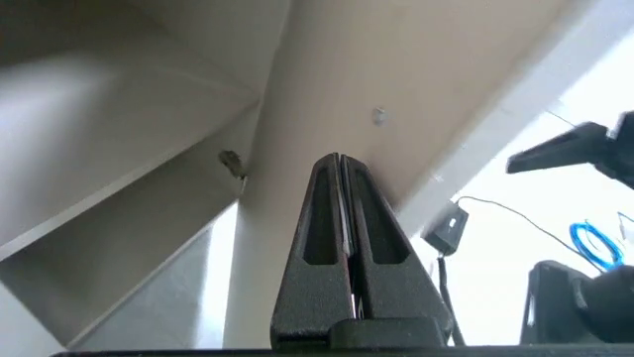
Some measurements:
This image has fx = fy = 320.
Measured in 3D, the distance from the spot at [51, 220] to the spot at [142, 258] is 31.6 centimeters.
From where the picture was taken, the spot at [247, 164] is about 61.1 centimeters away.
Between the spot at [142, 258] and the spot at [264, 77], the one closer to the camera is the spot at [264, 77].
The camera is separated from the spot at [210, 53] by 53.6 centimeters.
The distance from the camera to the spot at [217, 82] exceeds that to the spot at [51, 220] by 21.9 centimeters.
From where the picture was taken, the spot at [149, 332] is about 60.4 centimeters away.
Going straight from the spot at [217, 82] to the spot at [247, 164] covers 15.8 centimeters.
